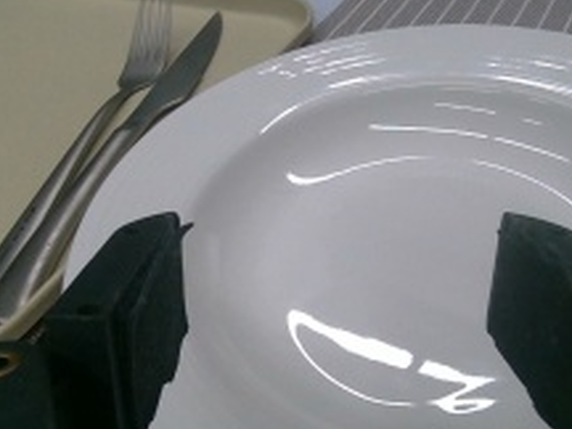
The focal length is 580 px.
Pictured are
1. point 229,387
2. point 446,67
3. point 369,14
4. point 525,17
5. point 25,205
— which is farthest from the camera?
point 369,14

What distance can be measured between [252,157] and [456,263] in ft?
0.27

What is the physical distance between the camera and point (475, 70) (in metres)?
0.22

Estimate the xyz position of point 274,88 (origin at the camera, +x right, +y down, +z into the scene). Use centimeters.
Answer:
(-0.5, -4.9, 22.8)

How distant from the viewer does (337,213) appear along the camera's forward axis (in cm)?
20.8

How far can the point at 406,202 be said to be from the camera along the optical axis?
0.681 ft

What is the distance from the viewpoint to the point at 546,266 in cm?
8.3

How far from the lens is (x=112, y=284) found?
7.7 cm

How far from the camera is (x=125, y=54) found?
337mm

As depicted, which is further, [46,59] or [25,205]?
[46,59]

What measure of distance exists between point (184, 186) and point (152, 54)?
15.4 cm

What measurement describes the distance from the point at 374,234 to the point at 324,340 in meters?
0.05

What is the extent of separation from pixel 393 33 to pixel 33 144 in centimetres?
17.8

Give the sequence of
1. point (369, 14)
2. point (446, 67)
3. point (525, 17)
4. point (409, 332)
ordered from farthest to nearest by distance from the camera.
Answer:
point (369, 14) → point (525, 17) → point (446, 67) → point (409, 332)

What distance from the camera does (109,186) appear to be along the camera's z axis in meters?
0.19

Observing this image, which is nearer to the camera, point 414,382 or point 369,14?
point 414,382

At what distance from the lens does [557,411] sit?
0.08m

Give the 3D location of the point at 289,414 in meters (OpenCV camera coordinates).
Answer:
(0.001, 0.051, 0.145)

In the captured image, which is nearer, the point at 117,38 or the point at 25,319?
the point at 25,319

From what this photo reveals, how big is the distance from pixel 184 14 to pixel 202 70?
0.253ft

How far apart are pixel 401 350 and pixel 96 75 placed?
24.1 cm

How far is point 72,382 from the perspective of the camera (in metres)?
0.07

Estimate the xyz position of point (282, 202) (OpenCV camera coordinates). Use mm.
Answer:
(-1, -4, 212)
